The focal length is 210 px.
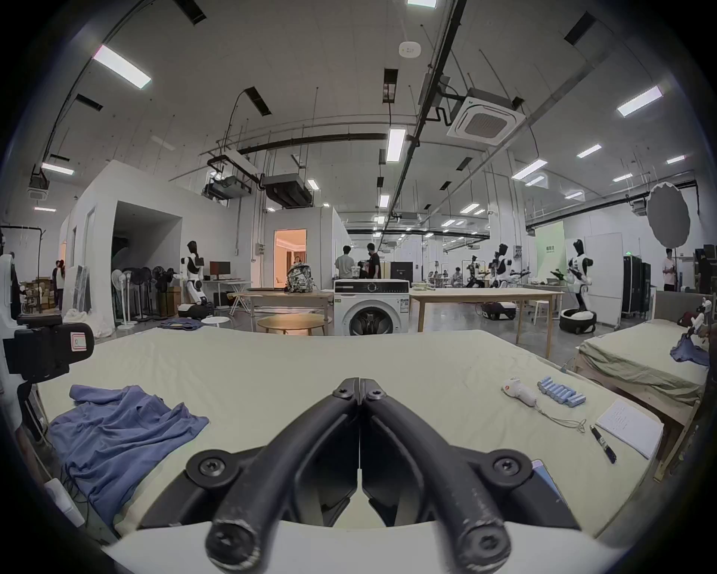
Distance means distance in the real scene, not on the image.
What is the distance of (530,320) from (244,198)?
8335mm

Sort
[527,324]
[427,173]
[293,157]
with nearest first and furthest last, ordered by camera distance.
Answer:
1. [527,324]
2. [293,157]
3. [427,173]

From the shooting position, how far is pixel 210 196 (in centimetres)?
504.5

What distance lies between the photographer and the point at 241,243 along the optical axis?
19.212 feet

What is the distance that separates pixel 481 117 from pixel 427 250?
6.206 m

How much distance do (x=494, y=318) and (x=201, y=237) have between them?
7.211 metres

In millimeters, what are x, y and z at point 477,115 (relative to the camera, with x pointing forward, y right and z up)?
(2146, 1775, 2556)

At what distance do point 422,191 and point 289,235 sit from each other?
588.4cm

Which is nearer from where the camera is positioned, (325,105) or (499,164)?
(325,105)

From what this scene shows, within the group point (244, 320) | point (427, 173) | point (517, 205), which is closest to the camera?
point (244, 320)

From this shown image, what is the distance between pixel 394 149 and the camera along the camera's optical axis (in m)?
3.699

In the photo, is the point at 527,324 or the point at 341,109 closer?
the point at 527,324

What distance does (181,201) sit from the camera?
370.4 centimetres

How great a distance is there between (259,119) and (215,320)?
224.82 inches

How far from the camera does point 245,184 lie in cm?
522.3

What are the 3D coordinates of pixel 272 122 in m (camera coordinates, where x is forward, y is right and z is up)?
(4.469, -2.412, 4.622)

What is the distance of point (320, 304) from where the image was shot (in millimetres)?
1772

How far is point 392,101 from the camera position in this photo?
389.1 cm

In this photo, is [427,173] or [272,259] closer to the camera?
[272,259]

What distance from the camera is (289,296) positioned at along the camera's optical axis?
173.5cm

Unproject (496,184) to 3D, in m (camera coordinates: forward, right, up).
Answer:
(5.454, 4.480, 3.330)

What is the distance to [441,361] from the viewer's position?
0.739 metres

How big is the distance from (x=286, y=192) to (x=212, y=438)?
6.165m
